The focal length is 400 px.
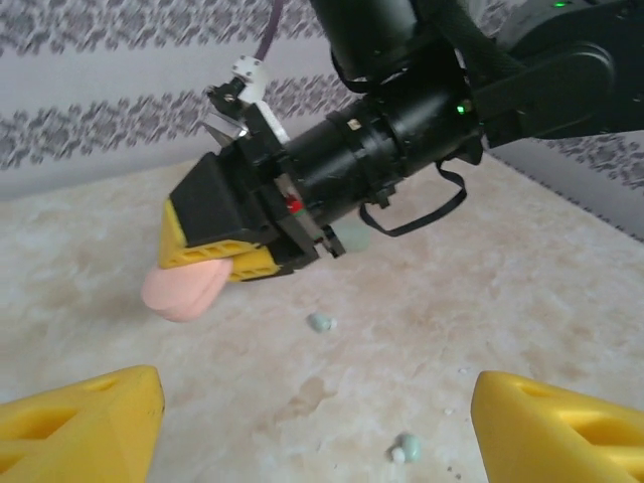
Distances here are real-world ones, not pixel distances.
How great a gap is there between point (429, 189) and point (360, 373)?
37.4cm

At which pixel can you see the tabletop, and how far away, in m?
(543, 303), 0.487 m

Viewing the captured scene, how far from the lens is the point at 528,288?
505 mm

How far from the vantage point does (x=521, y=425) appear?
7.0 centimetres

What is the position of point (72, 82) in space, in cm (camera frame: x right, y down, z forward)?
(-30.3, -20.3, 48.9)

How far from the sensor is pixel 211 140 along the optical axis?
64.8cm

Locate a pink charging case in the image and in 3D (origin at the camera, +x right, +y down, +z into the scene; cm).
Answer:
(182, 292), at (-7.5, 2.7, 22.4)

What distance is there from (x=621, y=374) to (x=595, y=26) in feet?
1.323

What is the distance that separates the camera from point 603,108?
17.9cm

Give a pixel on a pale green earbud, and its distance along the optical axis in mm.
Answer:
[320,322], 412 mm

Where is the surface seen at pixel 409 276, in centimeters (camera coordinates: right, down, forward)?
(11.7, 3.9, 49.4)

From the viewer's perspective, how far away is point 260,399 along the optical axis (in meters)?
0.353

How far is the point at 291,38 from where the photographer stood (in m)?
0.625

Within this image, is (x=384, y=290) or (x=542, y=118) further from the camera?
(x=384, y=290)

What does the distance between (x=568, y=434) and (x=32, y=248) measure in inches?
21.17

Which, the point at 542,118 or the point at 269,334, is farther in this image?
the point at 269,334

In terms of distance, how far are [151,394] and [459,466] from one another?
1.083ft

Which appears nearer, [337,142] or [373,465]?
[337,142]

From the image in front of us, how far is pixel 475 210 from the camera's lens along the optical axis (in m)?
0.623

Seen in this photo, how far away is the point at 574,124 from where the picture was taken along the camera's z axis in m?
0.190
